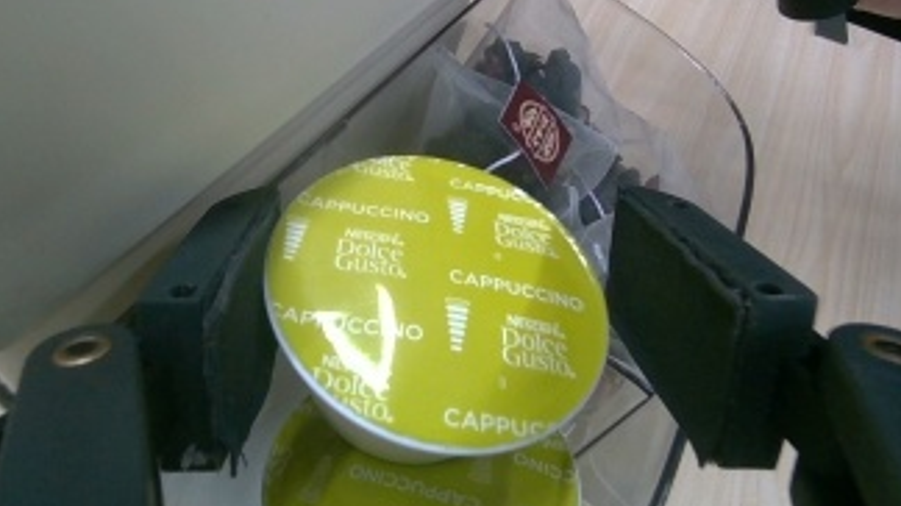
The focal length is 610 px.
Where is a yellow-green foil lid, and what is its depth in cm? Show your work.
Pixel: (435, 307)
Opposite edges: (280, 228), (593, 385)
Size in the image = sqrt((593 - 280)^2 + (385 - 228)^2) = 350 px
Physical size: about 4.6 cm
Distance from the camera = focal length * physical size / size in the image = 610 * 4.6 / 350 = 8.0 cm
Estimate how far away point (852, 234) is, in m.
0.280
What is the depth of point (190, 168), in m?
0.082
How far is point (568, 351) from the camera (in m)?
0.076
